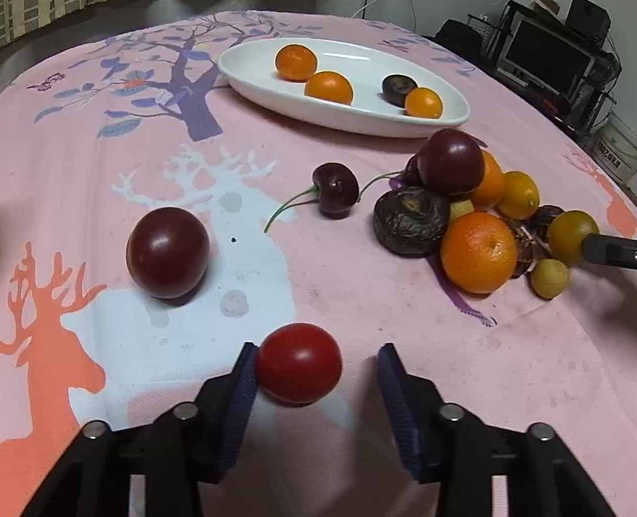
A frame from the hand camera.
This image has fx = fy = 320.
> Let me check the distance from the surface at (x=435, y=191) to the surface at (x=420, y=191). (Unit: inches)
Just about 0.4 in.
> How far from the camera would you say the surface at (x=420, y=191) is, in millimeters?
Looks like 171 mm.
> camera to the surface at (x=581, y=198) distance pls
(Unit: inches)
Maybe 10.6 in.
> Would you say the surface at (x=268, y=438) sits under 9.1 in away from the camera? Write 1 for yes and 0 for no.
1
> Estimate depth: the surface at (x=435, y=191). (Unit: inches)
It's roughly 6.7 in from the lens.
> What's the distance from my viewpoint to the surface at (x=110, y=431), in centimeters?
I'd estimate 5.9 cm.
